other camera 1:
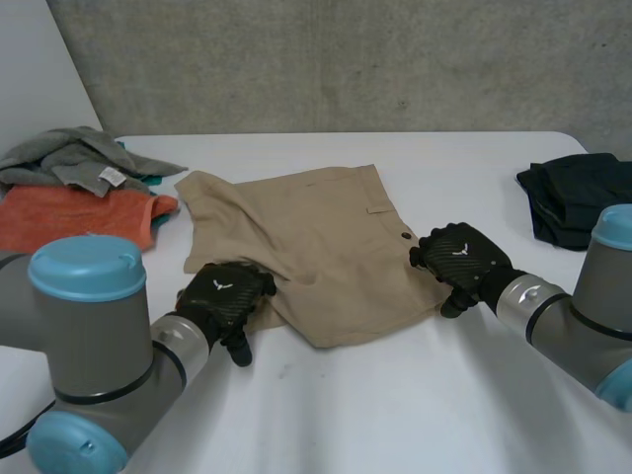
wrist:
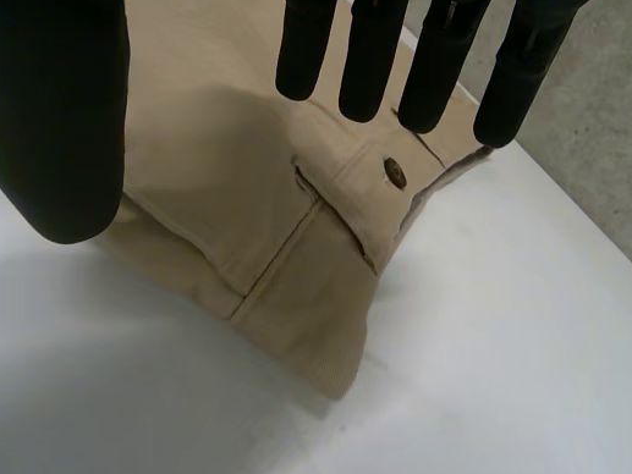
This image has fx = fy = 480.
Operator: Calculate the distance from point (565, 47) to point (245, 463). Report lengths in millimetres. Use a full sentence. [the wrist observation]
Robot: Taking depth into account, point (565, 47) and point (245, 463) are 620 mm apart.
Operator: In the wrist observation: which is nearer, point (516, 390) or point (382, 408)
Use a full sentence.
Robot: Comparing point (516, 390) and point (382, 408), the smaller distance from the camera belongs to point (382, 408).
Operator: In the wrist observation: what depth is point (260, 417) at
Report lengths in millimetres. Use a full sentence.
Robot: Relative to the camera, point (260, 417) sits at a depth of 137 mm.
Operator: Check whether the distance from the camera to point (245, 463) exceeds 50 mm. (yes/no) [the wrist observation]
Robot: yes
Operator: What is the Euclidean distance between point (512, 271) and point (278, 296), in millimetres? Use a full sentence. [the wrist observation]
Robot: In the real scene, point (512, 271) and point (278, 296) are separated by 192 mm, point to point.
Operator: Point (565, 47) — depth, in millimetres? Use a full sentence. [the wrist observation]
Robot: Point (565, 47) lies at roughly 574 mm from the camera.
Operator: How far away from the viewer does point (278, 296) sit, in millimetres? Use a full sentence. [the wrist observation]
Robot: The z-distance from the camera to point (278, 296) is 170 mm.
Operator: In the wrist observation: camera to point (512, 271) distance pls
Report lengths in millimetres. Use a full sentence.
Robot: The estimated depth of point (512, 271) from the camera is 305 mm.
